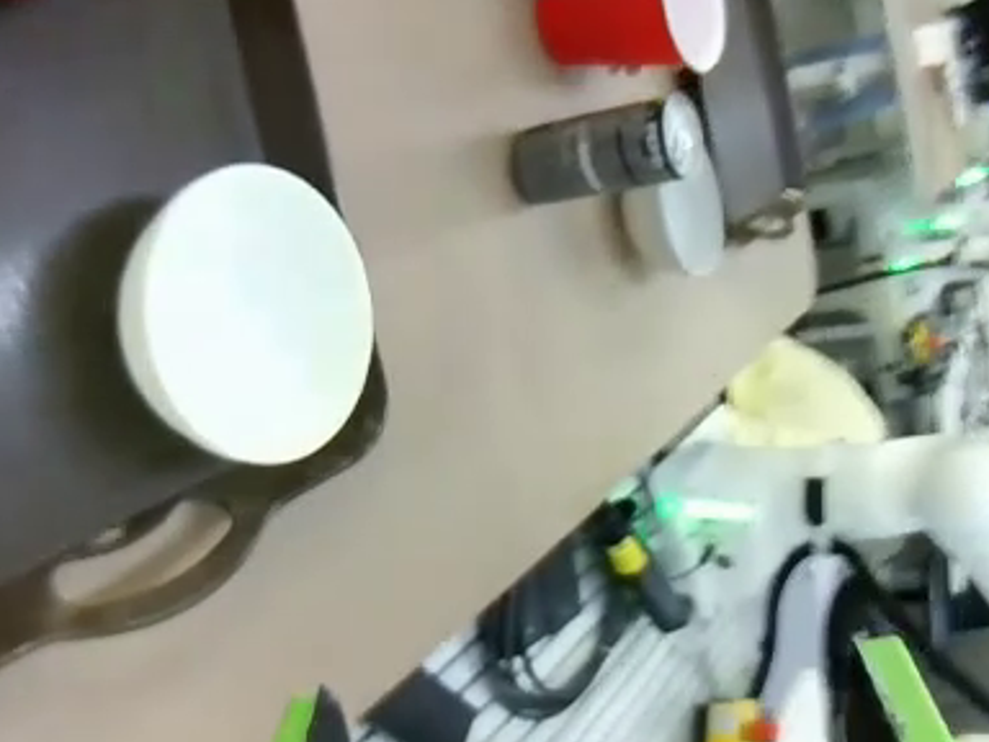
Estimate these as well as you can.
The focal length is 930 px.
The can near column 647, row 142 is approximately 4.9 centimetres in width.
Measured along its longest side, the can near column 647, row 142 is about 12.1 centimetres.
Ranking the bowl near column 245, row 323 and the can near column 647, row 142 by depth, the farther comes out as the can.
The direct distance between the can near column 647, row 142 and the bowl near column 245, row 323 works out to 26.5 centimetres.
